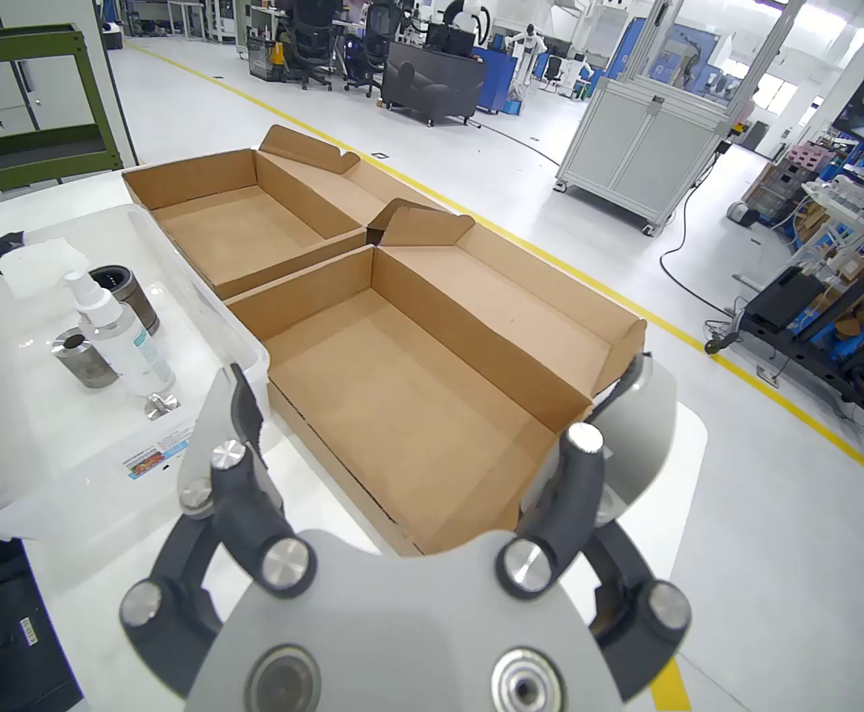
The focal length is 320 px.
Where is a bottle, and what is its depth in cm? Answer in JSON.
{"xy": [112, 327], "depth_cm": 24.8}
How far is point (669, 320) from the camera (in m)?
1.653
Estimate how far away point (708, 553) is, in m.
0.889
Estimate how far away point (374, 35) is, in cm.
336.2
